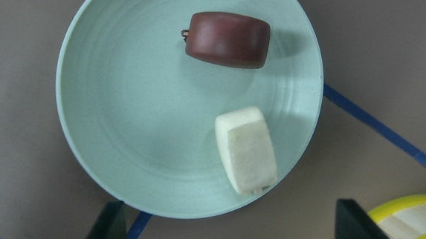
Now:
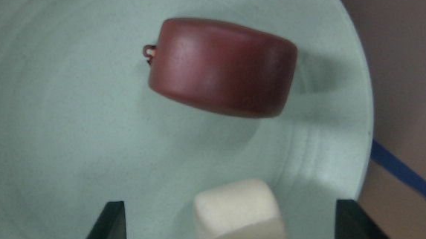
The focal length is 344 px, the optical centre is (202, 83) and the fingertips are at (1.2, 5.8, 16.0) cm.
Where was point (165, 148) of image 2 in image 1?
[196, 93]
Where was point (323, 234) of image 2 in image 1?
[298, 145]
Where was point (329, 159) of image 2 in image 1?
[300, 98]
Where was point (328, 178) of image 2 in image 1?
[300, 110]
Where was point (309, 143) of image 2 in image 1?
[287, 90]
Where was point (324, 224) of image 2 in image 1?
[299, 139]
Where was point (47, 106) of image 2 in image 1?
[128, 69]
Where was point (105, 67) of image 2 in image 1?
[160, 45]
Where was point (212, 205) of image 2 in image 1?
[225, 117]
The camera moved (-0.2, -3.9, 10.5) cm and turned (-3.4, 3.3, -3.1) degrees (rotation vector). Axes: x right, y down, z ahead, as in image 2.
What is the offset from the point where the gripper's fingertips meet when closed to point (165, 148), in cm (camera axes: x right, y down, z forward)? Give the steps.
Same point in image 1: (196, 93)
Lens distortion: small
Without the rotation = (196, 93) rotated by (3.4, -3.3, 3.1) degrees = (176, 72)
Shift in y = 72 − 148 = -76 px
Pixels from centre = 72 − 83 = -11 px
Depth = (focal length × move down − pixels from centre × move ahead) ÷ shift = (344 × (-3.9) − (-11) × 10.5) ÷ (-76) = (-1341.6 − (-115.5)) ÷ (-76) = -1226.1 ÷ (-76) = 16.1 cm
Right of the camera = (x − centre x) × depth ÷ focal length = (165 − 202) × 16.1 ÷ 344 = -1.7 cm
Down from the camera = (y − centre y) × depth ÷ focal length = (148 − 83) × 16.1 ÷ 344 = 3.0 cm
Offset = (right, down, depth) − fingertips = (-1.7, 3.0, 16.1) − (1.2, 5.8, 16.0) = (-2.9, -2.8, 0.1) cm
Between the fingers? no
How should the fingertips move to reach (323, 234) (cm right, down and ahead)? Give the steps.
Same point in image 1: (298, 145)
Lens distortion: small
Without the rotation = (298, 145) rotated by (3.4, -3.3, 3.1) degrees = (273, 128)
Shift in y = 128 − 234 = -106 px
Pixels from centre = 128 − 83 = 45 px
Depth = (focal length × move down − pixels from centre × move ahead) ÷ shift = (344 × (-3.9) − 45 × 10.5) ÷ (-106) = (-1341.6 − 472.5) ÷ (-106) = -1814.1 ÷ (-106) = 17.1 cm
Right of the camera = (x − centre x) × depth ÷ focal length = (323 − 202) × 17.1 ÷ 344 = 6.0 cm
Down from the camera = (y − centre y) × depth ÷ focal length = (234 − 83) × 17.1 ÷ 344 = 7.5 cm
Offset = (right, down, depth) − fingertips = (6.0, 7.5, 17.1) − (1.2, 5.8, 16.0) = (4.8, 1.7, 1.1) cm
Between the fingers? no
